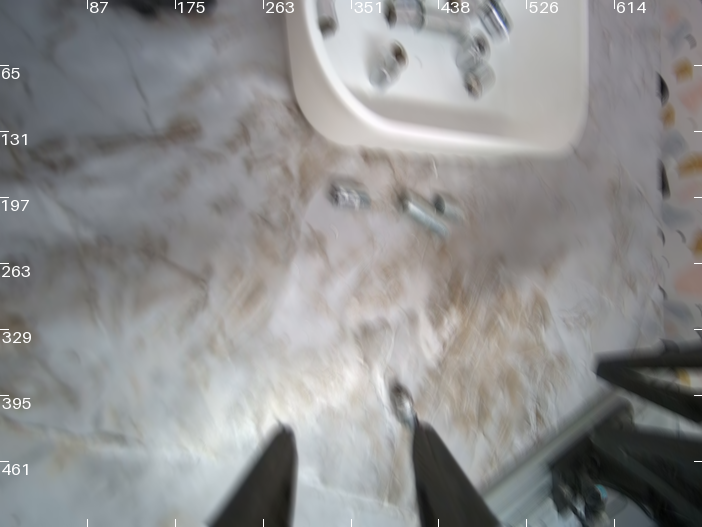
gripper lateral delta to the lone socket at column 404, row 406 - 1.5 inches to the right
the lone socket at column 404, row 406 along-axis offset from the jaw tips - 4.0 inches
